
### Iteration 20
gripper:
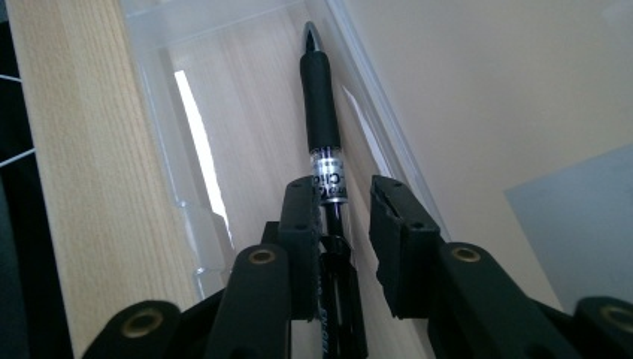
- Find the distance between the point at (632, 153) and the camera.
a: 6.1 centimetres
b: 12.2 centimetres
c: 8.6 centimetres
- b
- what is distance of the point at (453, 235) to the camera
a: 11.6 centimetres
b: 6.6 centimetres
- a
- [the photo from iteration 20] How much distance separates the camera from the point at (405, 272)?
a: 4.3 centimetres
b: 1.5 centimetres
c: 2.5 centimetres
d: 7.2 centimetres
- d

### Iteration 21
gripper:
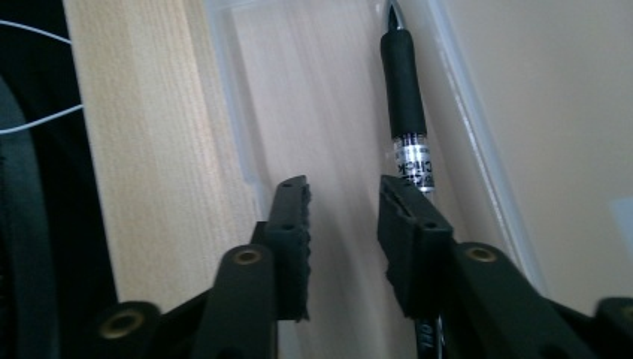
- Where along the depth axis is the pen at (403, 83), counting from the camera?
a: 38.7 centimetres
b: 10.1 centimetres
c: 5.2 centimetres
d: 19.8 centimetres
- b
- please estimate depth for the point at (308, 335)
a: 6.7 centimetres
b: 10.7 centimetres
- b
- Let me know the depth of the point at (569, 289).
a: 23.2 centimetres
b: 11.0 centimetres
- b
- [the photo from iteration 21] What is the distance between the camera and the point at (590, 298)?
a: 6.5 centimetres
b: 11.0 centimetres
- b
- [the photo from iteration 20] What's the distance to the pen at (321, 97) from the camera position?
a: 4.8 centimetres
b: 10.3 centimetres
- b

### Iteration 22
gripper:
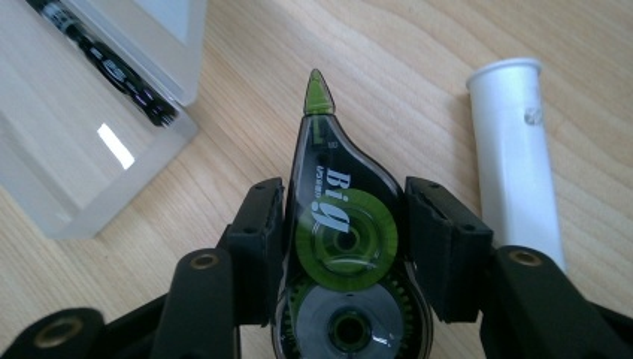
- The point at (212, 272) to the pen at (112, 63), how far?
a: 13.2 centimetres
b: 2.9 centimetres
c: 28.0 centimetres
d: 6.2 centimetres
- a
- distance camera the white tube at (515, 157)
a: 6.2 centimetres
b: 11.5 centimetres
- b
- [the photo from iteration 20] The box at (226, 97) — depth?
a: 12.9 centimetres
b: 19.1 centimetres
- a

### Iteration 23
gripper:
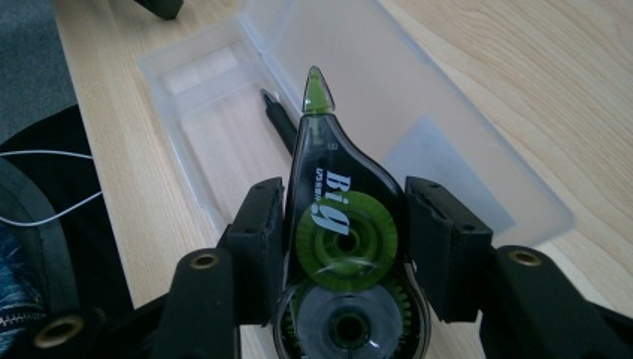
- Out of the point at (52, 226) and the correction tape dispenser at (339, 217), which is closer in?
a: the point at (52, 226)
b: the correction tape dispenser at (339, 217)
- b

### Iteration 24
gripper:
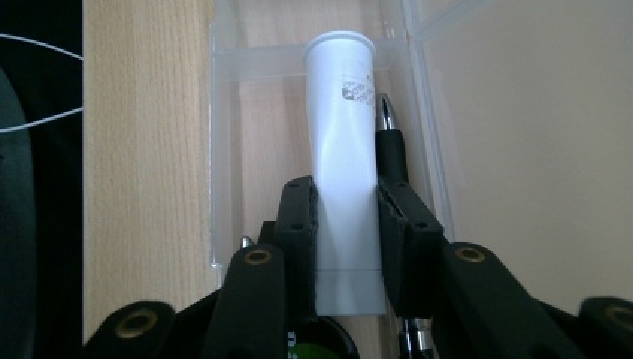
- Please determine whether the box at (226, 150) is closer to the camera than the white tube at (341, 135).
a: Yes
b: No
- b
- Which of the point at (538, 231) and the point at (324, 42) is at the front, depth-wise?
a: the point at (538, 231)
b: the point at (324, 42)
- b
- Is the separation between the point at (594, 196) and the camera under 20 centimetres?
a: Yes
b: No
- a
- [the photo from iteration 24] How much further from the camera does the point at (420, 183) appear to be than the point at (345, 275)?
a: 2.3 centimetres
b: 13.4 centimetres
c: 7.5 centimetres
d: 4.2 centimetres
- d
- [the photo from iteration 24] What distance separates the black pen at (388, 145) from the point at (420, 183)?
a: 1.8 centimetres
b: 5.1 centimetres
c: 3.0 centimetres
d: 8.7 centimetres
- c
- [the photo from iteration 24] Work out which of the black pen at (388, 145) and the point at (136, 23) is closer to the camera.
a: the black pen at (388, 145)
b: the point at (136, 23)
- a
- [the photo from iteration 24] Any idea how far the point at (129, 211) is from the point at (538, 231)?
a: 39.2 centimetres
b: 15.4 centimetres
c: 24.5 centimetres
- b
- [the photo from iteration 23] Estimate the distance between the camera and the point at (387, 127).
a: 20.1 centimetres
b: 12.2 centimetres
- a
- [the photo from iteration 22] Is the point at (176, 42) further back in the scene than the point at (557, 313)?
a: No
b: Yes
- b
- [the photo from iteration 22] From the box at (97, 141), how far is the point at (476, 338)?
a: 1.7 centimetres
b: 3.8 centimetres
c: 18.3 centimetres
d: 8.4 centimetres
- c
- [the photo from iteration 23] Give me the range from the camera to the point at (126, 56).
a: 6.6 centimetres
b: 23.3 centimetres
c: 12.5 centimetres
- b
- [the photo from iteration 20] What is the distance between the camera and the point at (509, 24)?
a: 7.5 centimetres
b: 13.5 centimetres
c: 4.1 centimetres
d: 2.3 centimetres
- b
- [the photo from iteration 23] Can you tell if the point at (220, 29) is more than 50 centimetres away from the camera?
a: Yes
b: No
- b
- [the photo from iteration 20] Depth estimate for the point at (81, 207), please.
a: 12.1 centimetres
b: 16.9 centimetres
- a
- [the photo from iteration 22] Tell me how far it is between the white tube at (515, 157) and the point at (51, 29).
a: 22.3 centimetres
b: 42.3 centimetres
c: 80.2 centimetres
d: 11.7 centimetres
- a
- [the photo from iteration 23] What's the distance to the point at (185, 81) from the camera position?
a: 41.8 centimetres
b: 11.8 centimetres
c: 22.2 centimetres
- c
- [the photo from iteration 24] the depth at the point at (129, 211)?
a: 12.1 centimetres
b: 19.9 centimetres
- a
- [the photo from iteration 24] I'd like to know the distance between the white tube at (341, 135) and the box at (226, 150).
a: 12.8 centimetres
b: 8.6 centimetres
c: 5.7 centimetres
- c
